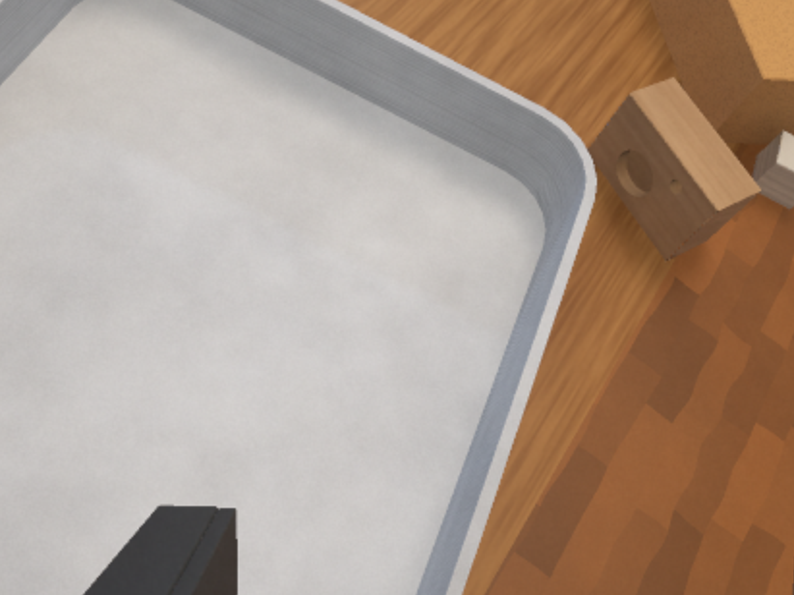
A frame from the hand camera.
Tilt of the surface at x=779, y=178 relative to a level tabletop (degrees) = 90
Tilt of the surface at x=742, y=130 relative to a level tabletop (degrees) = 90
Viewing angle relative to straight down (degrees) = 31
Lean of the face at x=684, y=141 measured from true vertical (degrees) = 90
